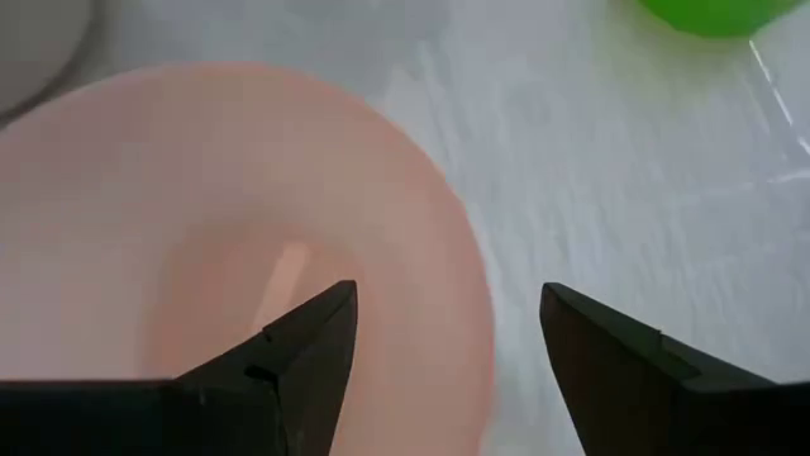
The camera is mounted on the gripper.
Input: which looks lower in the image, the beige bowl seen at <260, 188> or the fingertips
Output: The fingertips.
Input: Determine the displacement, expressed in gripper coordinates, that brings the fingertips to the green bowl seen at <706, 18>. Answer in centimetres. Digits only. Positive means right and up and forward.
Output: (15.7, 8.6, 15.8)
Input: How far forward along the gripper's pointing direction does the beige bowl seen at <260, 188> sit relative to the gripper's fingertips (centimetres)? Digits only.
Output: 8.7
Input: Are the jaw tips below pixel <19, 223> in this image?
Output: Yep.
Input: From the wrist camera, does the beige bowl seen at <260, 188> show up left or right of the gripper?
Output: left
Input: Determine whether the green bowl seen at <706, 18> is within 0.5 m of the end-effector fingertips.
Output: Yep.
